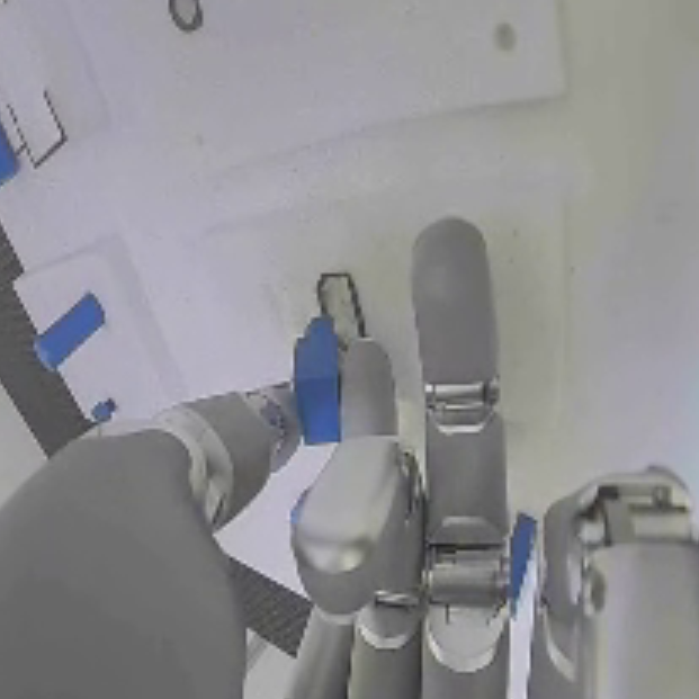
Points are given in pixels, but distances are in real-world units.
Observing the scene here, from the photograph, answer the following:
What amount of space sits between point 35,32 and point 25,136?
0.140 feet

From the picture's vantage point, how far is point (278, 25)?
10.2 cm

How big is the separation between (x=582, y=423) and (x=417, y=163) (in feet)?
0.226

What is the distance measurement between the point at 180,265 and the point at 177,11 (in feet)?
0.272

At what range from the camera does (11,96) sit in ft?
0.489

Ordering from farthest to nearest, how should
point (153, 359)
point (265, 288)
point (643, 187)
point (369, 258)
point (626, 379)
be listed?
point (153, 359)
point (265, 288)
point (369, 258)
point (626, 379)
point (643, 187)

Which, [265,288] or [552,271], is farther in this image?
[265,288]

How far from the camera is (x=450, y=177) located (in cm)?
10.6

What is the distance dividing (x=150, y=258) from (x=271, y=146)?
90 mm

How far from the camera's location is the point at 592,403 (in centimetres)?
11.3

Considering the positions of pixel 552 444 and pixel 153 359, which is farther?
pixel 153 359

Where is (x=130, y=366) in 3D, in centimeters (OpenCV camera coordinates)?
(-11.7, 0.4, 22.7)

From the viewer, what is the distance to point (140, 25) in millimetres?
122

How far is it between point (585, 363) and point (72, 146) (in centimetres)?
20.3

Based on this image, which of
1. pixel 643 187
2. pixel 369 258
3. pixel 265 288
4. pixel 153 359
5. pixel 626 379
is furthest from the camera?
pixel 153 359

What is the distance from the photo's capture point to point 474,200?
0.345 feet

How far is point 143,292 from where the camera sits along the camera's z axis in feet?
0.652

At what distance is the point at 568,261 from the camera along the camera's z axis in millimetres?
101

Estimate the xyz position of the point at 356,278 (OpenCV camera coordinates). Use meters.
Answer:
(0.002, -0.016, 0.133)

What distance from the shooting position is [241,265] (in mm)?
156

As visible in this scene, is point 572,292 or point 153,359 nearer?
point 572,292

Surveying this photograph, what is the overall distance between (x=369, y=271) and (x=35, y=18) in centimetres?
13.8

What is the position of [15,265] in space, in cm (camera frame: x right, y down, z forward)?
(-24.2, -6.3, 28.1)
